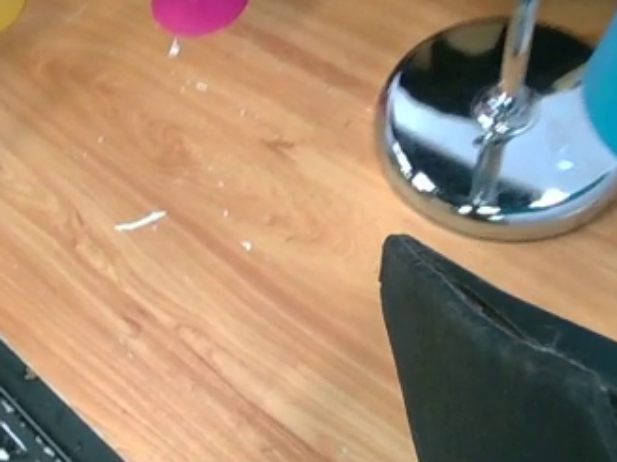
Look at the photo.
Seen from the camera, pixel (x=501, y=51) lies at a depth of 18 inches.
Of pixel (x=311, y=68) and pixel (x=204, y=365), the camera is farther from pixel (x=311, y=68).
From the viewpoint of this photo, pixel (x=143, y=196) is 18 inches away.
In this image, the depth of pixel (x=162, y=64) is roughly 20 inches.
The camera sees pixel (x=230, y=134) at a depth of 19 inches.
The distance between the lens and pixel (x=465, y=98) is 18 inches.
